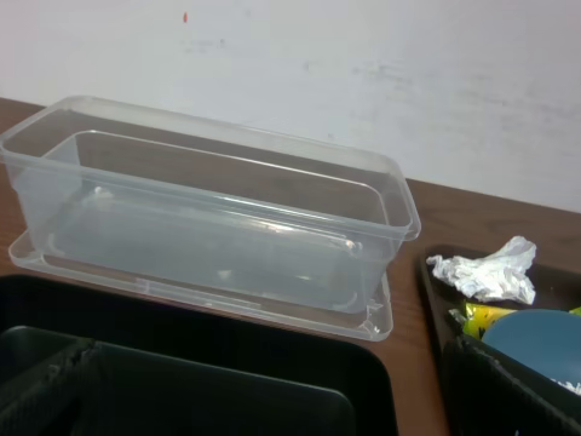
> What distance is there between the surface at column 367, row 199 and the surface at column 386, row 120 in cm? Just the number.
24.2
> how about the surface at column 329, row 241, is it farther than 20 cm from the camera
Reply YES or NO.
YES
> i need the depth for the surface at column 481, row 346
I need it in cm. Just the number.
8.7
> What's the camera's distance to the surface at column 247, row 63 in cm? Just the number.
55.9
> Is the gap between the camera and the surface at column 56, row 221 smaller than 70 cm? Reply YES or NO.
YES
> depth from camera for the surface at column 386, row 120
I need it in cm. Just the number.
58.5
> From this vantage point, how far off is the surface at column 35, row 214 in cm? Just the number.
30.2
